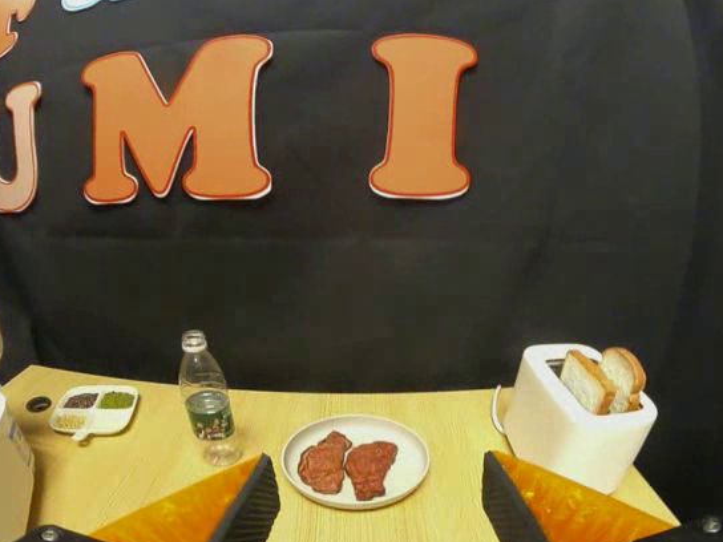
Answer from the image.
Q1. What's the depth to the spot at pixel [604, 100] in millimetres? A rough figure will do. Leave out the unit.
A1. 595

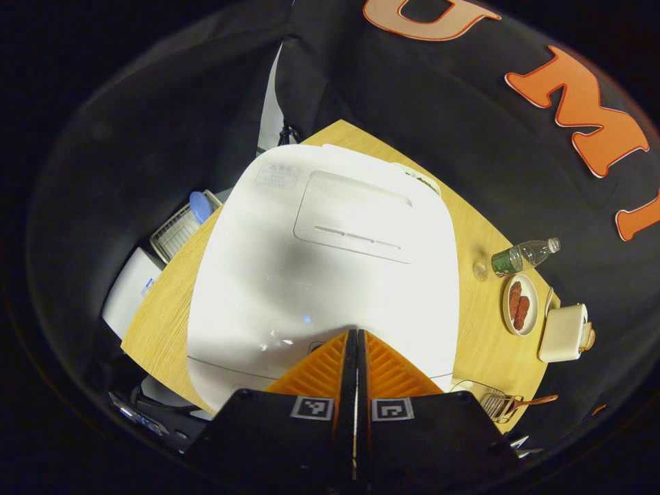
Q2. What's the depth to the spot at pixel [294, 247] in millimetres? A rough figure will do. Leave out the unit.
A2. 157

